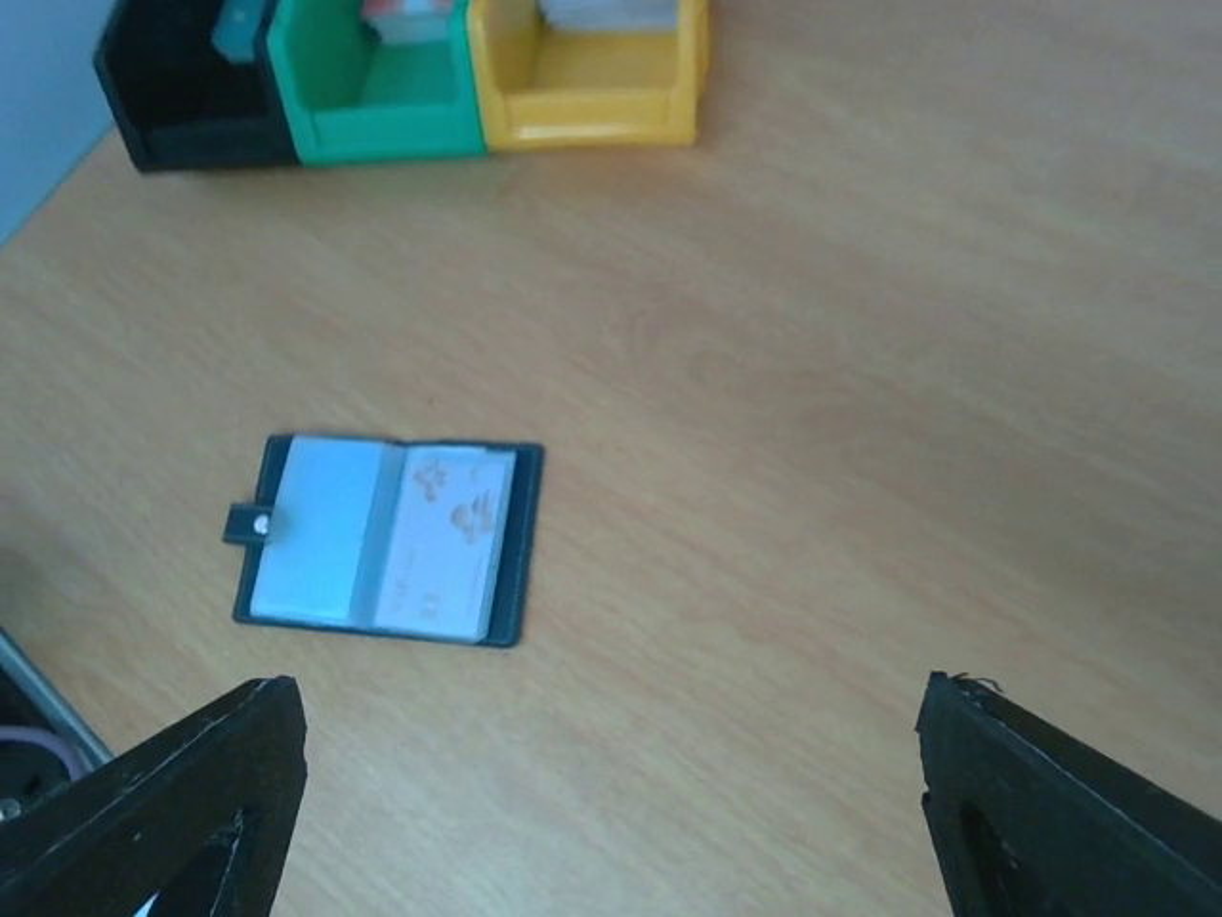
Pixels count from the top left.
Query: With the camera turning leftward, would whatever is at the centre of the current view leave the shot later or earlier than the navy-blue bifold card holder near x=371, y=535?
Result: earlier
Query: Which side edge of the image, left or right, would the navy-blue bifold card holder near x=371, y=535 reach if pushed sideways along the longest route out?
Result: right
